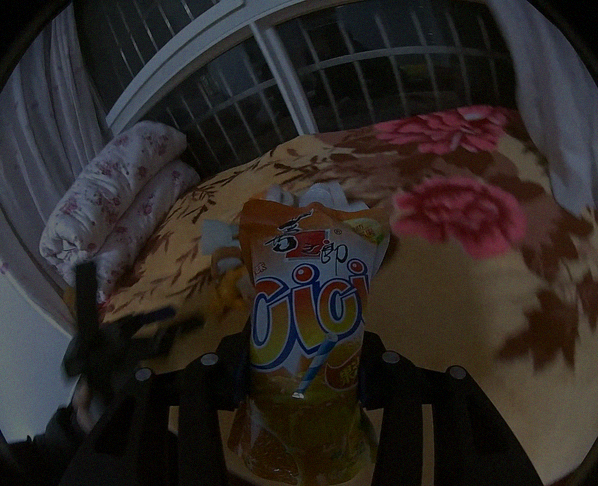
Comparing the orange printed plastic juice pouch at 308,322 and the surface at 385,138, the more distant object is the surface at 385,138.
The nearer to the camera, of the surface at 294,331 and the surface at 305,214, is the surface at 294,331.
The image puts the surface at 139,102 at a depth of 21 inches.
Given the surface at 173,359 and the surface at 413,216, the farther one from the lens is the surface at 413,216.
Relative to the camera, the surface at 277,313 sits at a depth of 3 inches.
